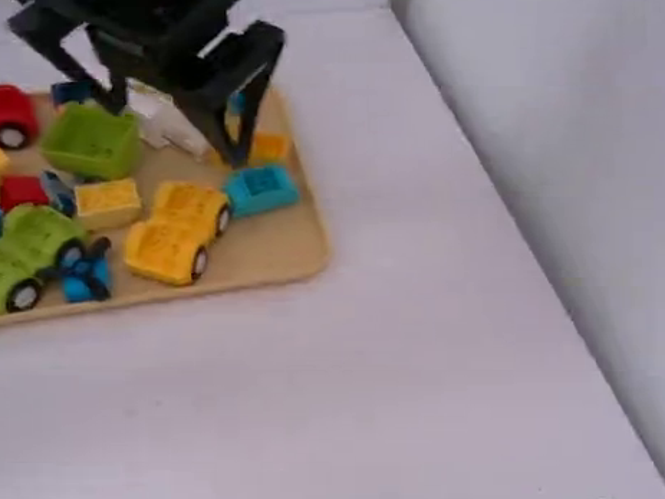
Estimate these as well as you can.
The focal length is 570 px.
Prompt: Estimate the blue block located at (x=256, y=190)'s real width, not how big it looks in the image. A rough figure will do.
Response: Approximately 56 millimeters.

